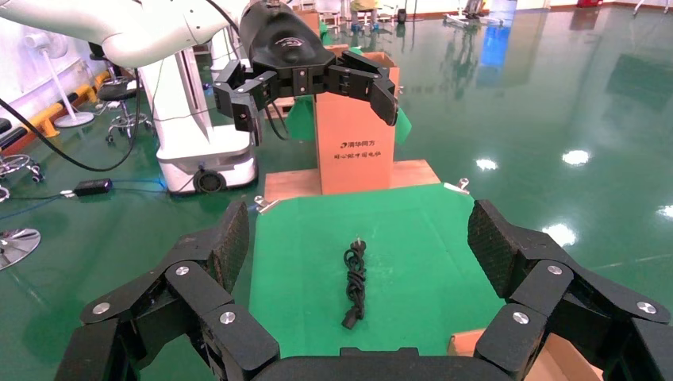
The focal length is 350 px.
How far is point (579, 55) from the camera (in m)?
2.153
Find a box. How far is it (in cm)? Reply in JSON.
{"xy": [354, 135], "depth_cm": 87.5}
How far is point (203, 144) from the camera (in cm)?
99.5
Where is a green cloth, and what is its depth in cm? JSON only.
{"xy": [431, 299], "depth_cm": 66.6}
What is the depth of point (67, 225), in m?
0.917
